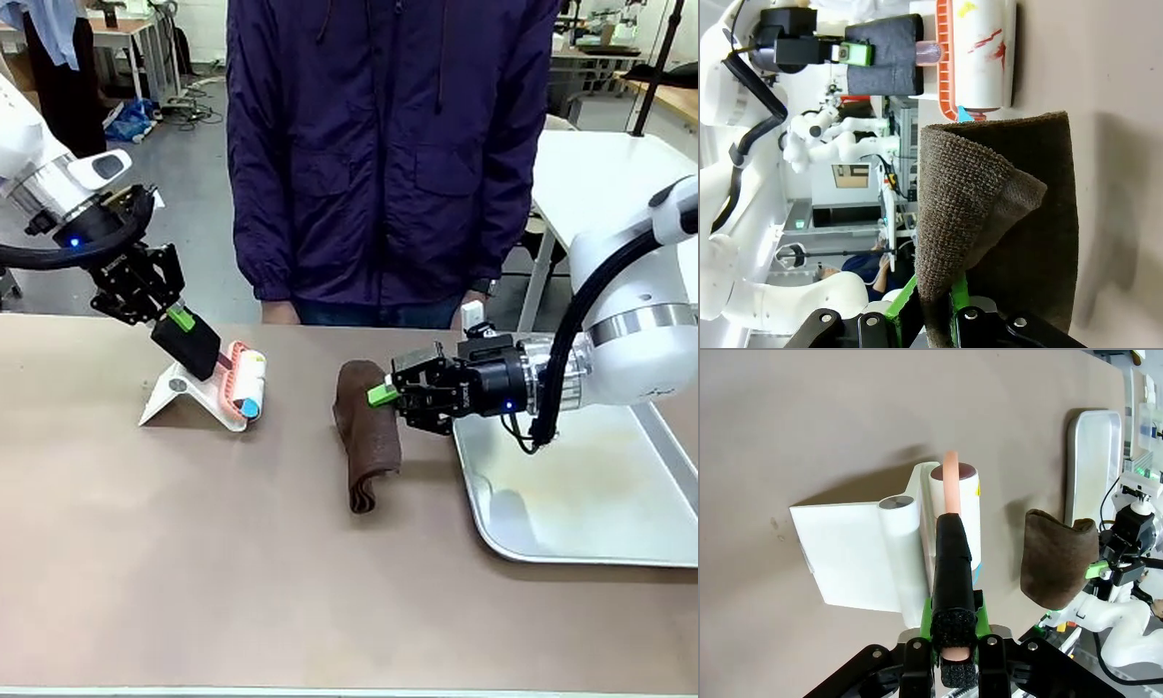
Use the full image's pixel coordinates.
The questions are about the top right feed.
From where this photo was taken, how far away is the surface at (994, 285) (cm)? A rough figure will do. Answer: 14 centimetres
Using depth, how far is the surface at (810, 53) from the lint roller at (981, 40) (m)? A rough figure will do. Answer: 0.19 metres
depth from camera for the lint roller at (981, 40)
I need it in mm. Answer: 262 millimetres
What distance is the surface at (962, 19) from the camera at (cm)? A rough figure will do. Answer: 26 centimetres
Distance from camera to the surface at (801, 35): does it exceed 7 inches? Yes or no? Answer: yes
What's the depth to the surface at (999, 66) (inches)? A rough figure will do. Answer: 11 inches
